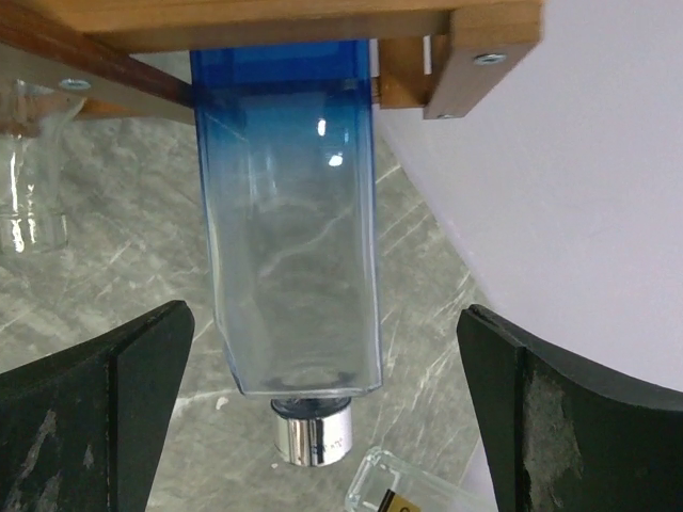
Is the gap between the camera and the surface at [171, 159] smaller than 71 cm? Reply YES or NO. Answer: YES
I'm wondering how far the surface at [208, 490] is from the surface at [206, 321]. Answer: roughly 12.0 cm
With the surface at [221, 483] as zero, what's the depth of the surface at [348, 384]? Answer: roughly -15.7 cm
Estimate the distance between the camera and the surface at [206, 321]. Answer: roughly 31.2 cm
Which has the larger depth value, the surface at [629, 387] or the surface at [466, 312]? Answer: the surface at [466, 312]
